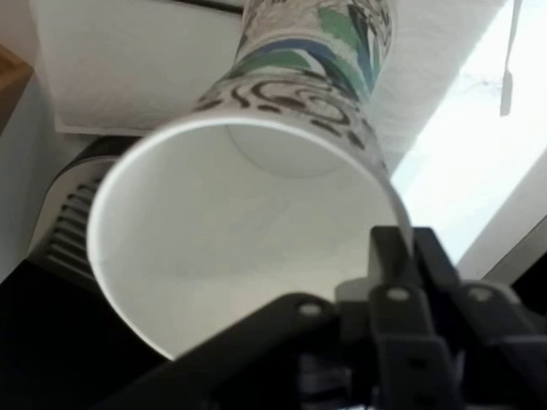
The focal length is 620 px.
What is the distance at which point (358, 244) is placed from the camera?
221 mm

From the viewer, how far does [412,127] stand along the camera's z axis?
1.245ft

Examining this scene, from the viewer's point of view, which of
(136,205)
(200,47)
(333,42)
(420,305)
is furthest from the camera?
(200,47)

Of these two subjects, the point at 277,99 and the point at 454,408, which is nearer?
the point at 454,408

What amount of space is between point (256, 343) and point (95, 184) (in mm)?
312

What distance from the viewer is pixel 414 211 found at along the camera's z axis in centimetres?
40.8

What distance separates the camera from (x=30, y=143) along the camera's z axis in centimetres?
44.1

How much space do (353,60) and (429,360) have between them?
18.6cm

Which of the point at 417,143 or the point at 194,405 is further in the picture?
the point at 417,143

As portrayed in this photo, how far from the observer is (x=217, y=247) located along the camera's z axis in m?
0.228

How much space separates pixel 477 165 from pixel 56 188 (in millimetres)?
267

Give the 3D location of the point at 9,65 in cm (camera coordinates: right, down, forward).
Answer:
(-16.8, -8.9, 40.2)

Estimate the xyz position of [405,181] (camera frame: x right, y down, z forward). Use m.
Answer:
(0.085, -0.015, 0.399)

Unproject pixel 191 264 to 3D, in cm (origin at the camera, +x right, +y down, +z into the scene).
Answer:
(-2.8, 2.1, 21.7)

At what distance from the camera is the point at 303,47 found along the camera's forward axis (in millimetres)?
238

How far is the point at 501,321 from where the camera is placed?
115 mm

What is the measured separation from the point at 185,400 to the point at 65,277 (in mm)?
363

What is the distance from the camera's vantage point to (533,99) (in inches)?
14.07

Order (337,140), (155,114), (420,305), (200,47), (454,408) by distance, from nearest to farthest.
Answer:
(454,408)
(420,305)
(337,140)
(200,47)
(155,114)

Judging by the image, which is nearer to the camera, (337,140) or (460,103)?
(337,140)

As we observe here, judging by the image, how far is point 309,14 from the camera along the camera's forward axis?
0.274 m

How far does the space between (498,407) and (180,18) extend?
32.4 centimetres
